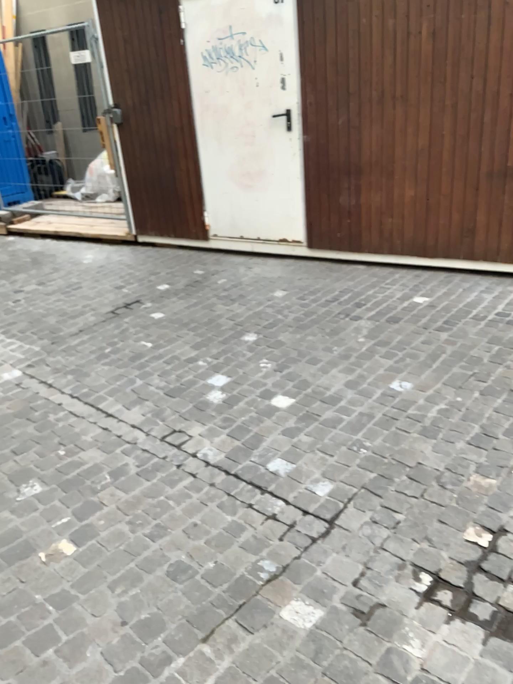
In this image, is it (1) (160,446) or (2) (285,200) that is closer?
(1) (160,446)

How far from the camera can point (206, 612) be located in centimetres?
177

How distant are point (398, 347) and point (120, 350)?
68.6 inches

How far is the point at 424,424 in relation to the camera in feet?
8.69

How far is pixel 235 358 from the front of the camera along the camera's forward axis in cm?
344

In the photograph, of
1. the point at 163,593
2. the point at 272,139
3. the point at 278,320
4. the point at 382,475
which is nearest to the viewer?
the point at 163,593

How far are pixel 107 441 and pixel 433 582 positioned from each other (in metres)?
1.59

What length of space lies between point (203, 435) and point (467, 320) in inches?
76.5

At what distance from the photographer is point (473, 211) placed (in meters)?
4.16

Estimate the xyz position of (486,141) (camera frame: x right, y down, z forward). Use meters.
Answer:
(1.59, -1.33, 3.93)

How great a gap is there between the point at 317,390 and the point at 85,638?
1.68 meters

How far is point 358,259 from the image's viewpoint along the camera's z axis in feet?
15.9

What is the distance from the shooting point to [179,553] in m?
2.01

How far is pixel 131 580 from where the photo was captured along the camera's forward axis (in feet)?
6.26

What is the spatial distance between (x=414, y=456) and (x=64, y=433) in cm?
166

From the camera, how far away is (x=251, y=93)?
4.64 meters

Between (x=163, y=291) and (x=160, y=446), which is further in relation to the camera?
(x=163, y=291)

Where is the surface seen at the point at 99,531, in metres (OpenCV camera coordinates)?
(-0.59, 0.74, 2.14)

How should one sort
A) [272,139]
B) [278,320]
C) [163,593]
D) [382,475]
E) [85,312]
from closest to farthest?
[163,593] < [382,475] < [278,320] < [85,312] < [272,139]

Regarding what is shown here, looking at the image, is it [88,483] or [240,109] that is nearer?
[88,483]

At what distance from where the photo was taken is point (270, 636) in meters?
1.69

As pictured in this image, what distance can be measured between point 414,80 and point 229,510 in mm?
3280

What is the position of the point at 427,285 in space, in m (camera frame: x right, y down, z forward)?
(1.29, -0.36, 4.28)
